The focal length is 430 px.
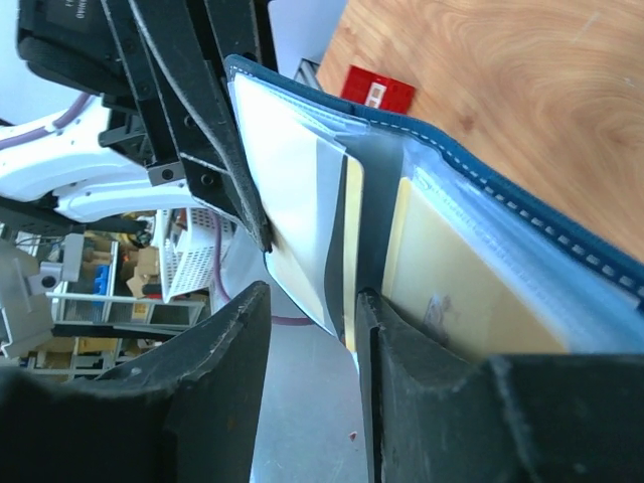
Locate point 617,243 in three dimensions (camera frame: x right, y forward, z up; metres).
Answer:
(0.169, 0.242, -0.001)

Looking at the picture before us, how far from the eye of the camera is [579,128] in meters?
0.270

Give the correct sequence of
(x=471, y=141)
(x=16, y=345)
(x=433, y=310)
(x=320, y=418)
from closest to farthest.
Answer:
(x=433, y=310)
(x=471, y=141)
(x=320, y=418)
(x=16, y=345)

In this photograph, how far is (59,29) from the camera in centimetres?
23.5

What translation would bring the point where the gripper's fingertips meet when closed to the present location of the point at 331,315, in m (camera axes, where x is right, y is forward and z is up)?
(0.007, 0.011, -0.010)

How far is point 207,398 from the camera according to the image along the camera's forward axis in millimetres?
72

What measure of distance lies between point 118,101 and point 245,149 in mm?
169

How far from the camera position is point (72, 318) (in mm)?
3878

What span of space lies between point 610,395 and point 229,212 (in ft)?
0.616

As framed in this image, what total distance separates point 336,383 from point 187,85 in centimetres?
38.5

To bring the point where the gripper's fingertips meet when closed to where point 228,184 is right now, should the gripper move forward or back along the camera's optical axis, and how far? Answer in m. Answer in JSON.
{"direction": "forward", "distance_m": 0.055}

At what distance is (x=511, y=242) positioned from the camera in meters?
0.088

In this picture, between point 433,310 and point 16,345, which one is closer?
point 433,310

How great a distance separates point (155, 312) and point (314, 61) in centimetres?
406.6

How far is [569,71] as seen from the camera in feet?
0.926

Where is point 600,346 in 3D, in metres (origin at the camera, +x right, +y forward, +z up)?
(0.048, 0.072, -0.018)

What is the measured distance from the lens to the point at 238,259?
34.54 inches

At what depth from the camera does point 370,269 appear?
0.134 metres

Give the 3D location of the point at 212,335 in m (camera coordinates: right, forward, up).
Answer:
(-0.024, 0.095, -0.021)

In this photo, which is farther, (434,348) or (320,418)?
(320,418)

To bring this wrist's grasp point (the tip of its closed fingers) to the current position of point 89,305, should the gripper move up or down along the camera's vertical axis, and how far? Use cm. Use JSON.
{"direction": "down", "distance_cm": 54.9}

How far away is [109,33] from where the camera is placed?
246mm

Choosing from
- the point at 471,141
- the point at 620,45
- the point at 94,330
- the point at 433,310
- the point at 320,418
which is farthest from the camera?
the point at 94,330

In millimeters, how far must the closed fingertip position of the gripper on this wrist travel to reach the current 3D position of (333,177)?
44

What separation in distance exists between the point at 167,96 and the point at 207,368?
161 mm

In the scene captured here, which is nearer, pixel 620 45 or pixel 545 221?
pixel 545 221
